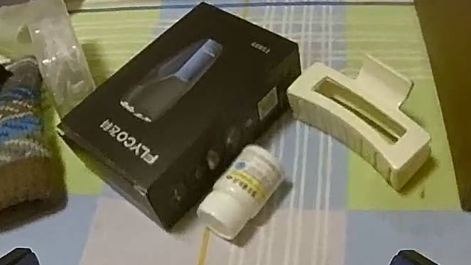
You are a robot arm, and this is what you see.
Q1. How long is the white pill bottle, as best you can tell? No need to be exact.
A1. 5 cm

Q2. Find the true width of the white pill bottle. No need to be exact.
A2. 3 cm

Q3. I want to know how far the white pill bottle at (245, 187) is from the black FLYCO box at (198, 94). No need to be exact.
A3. 6 cm

